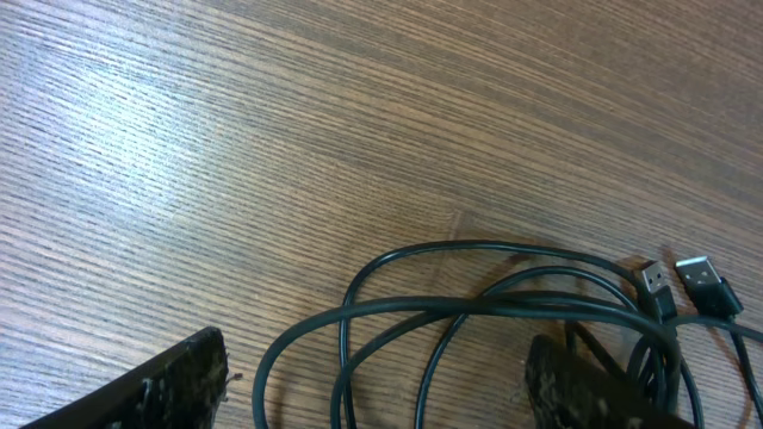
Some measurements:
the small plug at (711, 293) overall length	32 mm
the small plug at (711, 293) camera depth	172 mm
